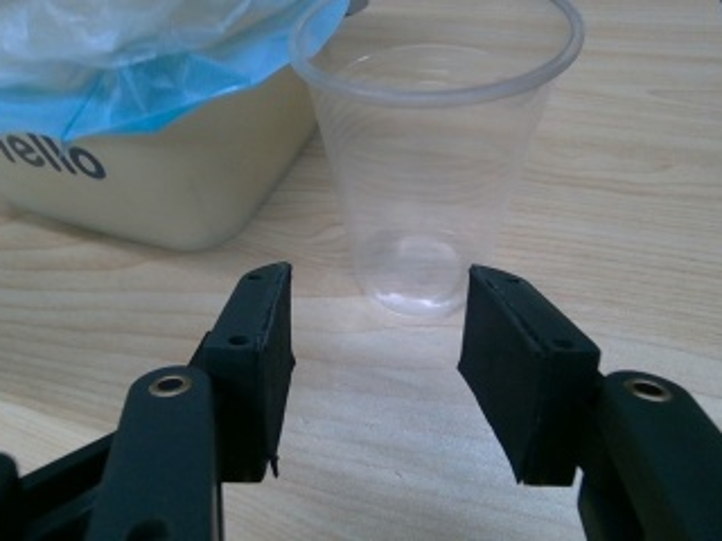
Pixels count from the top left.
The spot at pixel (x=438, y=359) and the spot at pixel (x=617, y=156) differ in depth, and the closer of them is the spot at pixel (x=438, y=359).
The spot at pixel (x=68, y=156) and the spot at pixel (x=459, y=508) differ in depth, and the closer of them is the spot at pixel (x=459, y=508).
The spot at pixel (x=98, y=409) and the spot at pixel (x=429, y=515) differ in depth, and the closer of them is the spot at pixel (x=429, y=515).
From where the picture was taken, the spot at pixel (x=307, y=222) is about 214 millimetres away.
